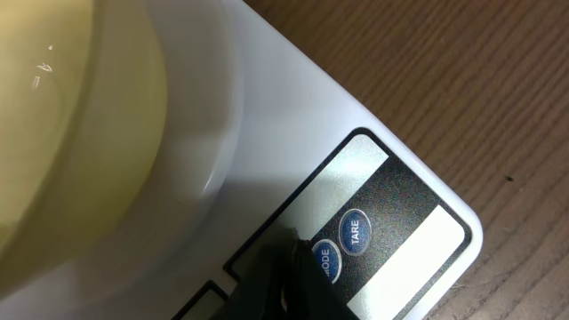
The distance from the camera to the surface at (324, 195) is 9.8 cm.
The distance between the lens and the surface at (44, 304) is 8.8 cm.
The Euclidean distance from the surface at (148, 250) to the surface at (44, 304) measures 3.6 cm.
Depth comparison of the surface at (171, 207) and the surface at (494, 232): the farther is the surface at (494, 232).
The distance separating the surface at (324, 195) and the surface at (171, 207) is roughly 5.0 cm.
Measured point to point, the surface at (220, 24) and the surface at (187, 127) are 3.5 cm apart.
